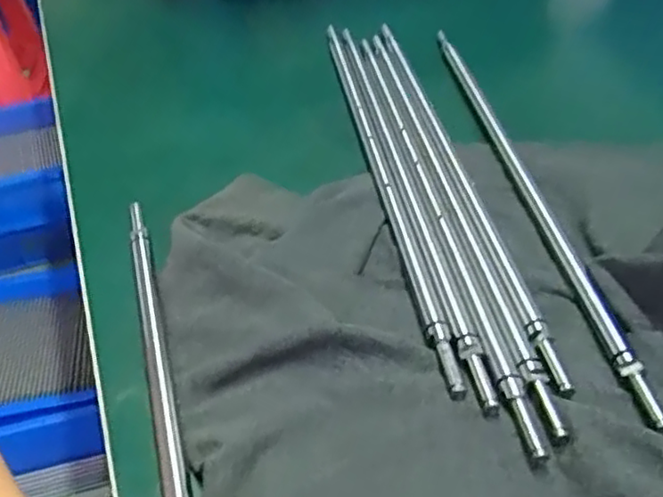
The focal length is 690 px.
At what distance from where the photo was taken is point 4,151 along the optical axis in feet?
4.21

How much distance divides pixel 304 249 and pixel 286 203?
3.7 cm

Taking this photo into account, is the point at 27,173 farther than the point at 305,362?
Yes

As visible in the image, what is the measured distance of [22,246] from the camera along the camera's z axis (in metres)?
1.24

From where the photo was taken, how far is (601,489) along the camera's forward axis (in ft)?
0.61

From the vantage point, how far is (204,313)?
0.24m

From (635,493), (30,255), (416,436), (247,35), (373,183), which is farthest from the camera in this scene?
(30,255)

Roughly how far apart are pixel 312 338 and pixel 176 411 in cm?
4.8

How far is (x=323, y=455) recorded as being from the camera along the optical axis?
0.658 ft

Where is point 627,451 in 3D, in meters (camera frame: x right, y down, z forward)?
(0.082, 0.056, 0.191)

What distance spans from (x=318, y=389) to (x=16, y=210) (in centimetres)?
118.9

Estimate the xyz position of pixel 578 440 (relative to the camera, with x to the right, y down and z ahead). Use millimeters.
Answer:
(70, 55, 195)

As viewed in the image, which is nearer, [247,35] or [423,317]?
[423,317]

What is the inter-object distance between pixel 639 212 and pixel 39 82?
1.34m

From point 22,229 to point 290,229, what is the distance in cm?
111.4

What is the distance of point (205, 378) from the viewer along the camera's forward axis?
220mm

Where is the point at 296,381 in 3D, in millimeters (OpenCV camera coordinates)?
(-11, 42, 218)

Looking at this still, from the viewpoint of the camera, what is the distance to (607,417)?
0.20m

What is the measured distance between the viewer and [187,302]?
242 millimetres

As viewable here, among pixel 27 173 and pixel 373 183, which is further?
pixel 27 173

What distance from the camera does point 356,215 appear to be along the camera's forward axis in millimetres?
276

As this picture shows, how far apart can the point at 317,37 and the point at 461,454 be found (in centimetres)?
28.8

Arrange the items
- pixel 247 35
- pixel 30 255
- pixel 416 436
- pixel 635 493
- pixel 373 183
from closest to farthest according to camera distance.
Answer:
1. pixel 635 493
2. pixel 416 436
3. pixel 373 183
4. pixel 247 35
5. pixel 30 255
